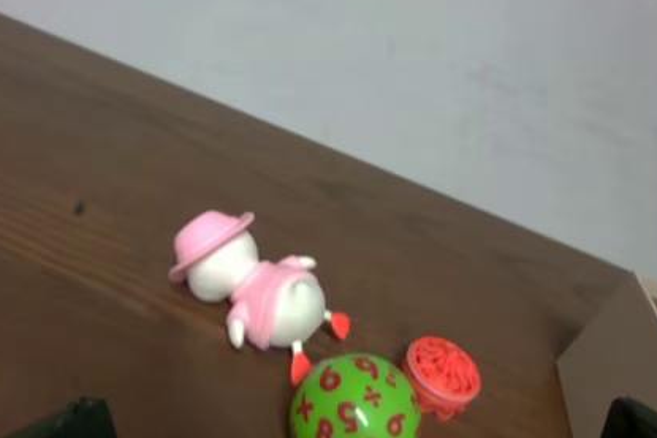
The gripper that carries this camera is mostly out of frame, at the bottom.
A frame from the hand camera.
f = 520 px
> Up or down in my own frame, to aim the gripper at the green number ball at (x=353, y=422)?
down
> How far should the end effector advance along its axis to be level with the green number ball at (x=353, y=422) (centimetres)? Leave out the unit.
10.3
